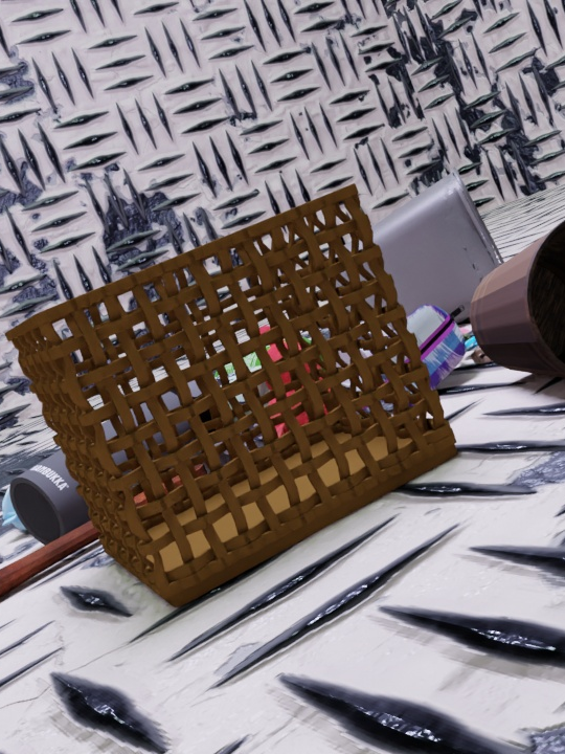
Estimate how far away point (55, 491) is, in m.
0.999
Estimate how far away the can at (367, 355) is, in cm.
116.4
